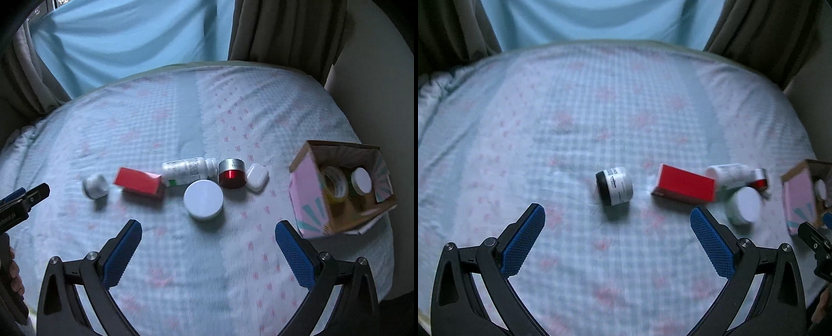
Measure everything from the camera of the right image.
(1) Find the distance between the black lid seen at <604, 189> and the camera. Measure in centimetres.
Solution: 23.3
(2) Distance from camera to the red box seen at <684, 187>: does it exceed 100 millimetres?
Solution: yes
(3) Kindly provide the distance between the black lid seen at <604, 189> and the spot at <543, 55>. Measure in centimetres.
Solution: 48.7
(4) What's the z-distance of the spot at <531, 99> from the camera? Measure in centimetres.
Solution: 34.1
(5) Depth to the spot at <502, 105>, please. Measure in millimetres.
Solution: 328
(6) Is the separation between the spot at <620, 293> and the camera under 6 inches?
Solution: no
